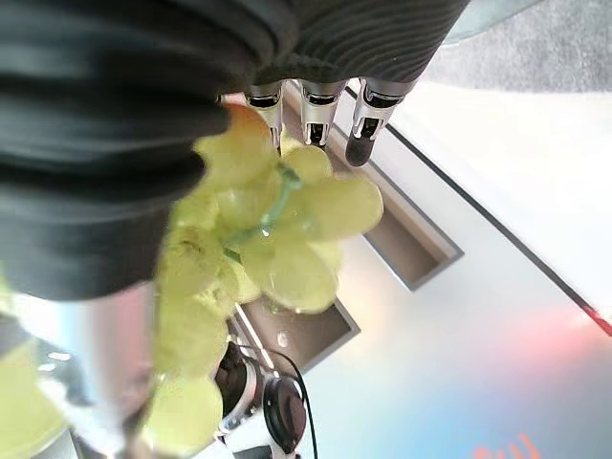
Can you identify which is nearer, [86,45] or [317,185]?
[86,45]

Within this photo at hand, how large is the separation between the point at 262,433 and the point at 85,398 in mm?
244

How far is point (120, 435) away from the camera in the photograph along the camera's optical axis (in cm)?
9.3

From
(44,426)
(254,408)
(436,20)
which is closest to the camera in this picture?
(436,20)

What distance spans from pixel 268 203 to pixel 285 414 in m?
0.255

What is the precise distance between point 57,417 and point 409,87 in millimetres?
199

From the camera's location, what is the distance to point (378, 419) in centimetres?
105.2

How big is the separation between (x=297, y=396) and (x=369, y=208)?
0.262m

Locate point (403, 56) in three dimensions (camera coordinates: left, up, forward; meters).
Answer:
(-0.030, 0.051, 0.083)

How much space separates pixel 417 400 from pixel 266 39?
49.22 inches

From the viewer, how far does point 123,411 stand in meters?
0.087

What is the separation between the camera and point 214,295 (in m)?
0.108

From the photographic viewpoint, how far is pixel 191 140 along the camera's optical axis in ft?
0.170

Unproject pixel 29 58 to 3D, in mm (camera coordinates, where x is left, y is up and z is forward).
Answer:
(30, 21, 34)

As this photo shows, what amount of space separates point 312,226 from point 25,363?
13.5cm

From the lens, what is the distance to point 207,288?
0.106 meters

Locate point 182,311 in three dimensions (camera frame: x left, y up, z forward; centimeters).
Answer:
(3.6, -2.2, 9.9)

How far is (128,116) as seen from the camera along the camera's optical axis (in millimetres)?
39

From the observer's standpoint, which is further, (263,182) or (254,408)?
(254,408)

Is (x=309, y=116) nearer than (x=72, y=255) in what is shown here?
No

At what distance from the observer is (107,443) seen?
0.094 metres

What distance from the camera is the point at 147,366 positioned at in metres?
0.087

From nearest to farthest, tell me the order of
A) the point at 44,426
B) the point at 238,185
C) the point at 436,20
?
the point at 436,20, the point at 238,185, the point at 44,426
